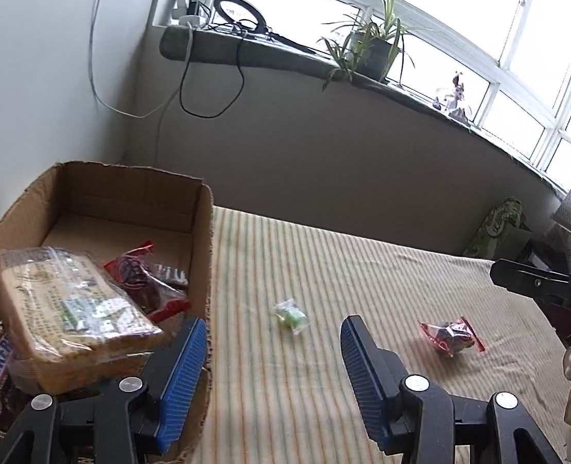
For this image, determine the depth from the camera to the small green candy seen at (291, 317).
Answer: 27.0 cm
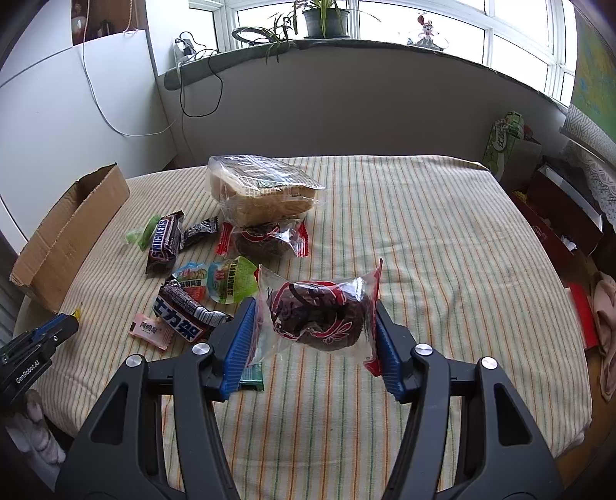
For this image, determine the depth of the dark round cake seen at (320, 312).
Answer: 9.4 cm
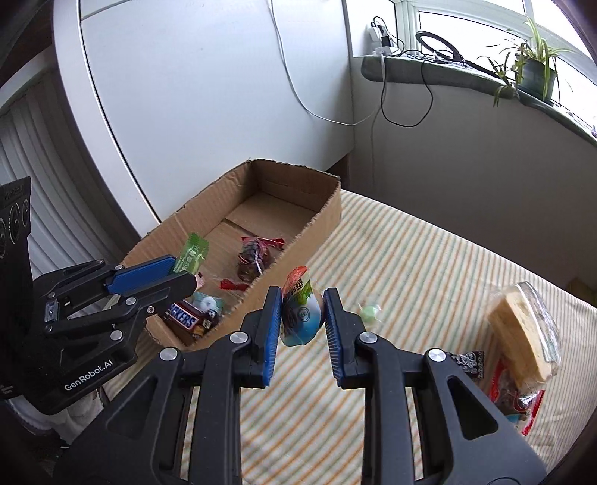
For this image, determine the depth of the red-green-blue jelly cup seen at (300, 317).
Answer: 9.8 cm
